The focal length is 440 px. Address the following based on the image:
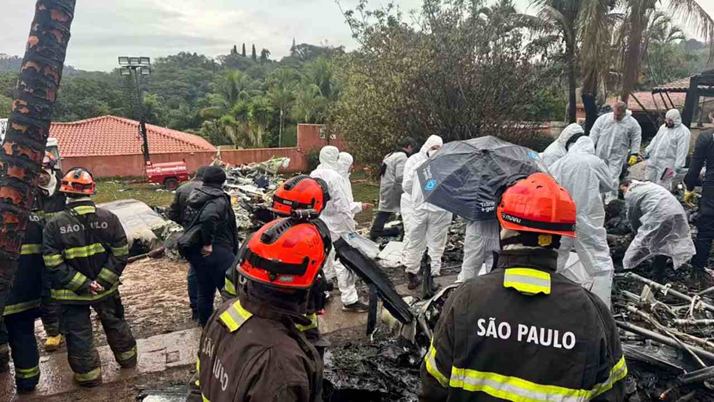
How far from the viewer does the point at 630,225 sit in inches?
233

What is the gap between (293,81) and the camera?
37281mm

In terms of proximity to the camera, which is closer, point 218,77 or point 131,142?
point 131,142

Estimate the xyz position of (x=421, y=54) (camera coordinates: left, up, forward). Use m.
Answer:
(-1.92, 4.36, 13.25)

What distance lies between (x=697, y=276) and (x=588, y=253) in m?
2.55

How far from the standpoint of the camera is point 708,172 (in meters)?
5.64

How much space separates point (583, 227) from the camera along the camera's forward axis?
13.9ft

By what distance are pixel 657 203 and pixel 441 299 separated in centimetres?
351

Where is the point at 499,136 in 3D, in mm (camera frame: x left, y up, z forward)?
(-4108, 1849, 12812)

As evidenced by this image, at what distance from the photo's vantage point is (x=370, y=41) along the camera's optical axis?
15.8 meters

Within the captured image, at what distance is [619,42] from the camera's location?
12523mm

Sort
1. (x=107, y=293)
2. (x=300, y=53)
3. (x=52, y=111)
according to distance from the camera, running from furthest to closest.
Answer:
(x=300, y=53)
(x=107, y=293)
(x=52, y=111)

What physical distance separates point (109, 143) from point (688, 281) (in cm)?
2645

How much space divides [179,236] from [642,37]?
43.3ft

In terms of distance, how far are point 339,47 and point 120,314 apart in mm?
28424

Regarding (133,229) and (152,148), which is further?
(152,148)

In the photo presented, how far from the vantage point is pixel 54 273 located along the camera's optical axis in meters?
3.49

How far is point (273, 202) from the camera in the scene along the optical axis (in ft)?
9.15

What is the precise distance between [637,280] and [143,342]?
5.66 meters

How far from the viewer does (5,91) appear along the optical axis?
37250 millimetres

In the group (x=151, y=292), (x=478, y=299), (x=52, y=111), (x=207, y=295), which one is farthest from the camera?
(x=151, y=292)

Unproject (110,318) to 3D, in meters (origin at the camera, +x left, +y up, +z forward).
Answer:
(2.13, -1.01, 3.83)

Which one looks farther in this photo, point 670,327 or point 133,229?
point 133,229
